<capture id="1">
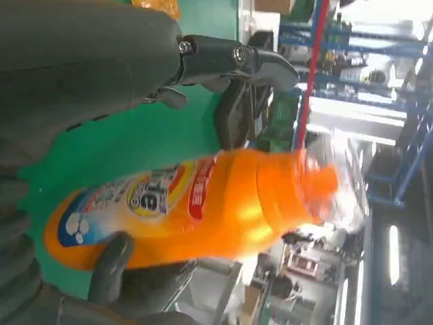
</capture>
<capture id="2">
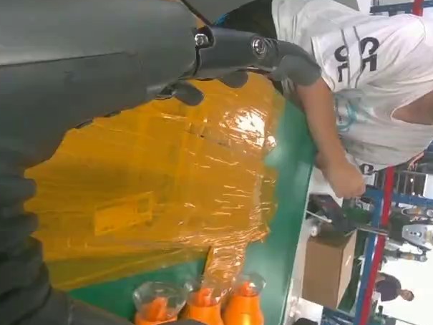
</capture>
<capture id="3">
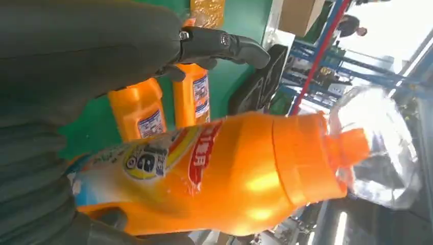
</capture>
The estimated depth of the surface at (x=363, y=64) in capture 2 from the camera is 66.3 cm.
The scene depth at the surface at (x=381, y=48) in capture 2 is 63.2 cm.
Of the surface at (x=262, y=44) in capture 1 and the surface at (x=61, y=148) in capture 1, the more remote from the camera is the surface at (x=262, y=44) in capture 1.
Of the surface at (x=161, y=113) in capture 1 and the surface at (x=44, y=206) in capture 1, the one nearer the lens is the surface at (x=44, y=206) in capture 1.
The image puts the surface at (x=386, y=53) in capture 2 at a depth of 63.3 cm.
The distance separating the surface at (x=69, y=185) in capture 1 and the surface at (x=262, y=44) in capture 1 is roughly 77.0 cm.
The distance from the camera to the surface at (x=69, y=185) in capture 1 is 37.2 cm.
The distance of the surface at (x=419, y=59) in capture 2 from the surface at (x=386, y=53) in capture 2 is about 7.5 cm.
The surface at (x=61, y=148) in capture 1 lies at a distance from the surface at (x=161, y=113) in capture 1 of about 22.7 cm.
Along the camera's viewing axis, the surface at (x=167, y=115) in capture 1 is 57.2 cm out.
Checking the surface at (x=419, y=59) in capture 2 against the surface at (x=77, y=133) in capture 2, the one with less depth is the surface at (x=77, y=133) in capture 2.
